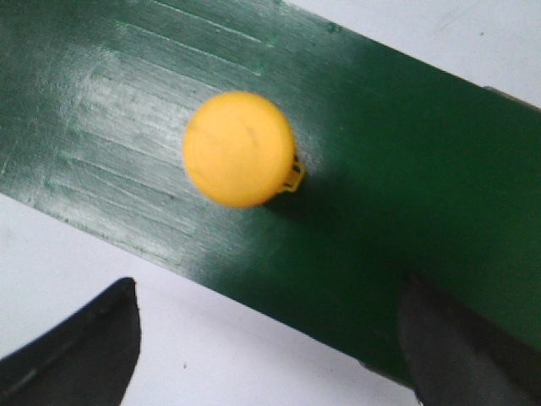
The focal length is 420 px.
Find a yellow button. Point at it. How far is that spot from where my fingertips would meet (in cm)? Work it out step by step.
Where the fingertips would meet: pixel (278, 307), depth ≈ 11.7 cm
Yellow button: pixel (241, 161), depth ≈ 10.4 cm
Forward = object depth − fingertip depth = 10.4 − 11.7 = -1.3 cm
Right of the fingertips ≈ -1.0 cm
Down from the fingertips ≈ -4.0 cm
Distance = √(forward² + right² + down²) = √((-1.3)² + (-1.0)² + (-4.0)²) = 4.3 cm
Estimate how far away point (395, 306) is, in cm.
21.1
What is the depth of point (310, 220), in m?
0.211
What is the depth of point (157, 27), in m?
0.211
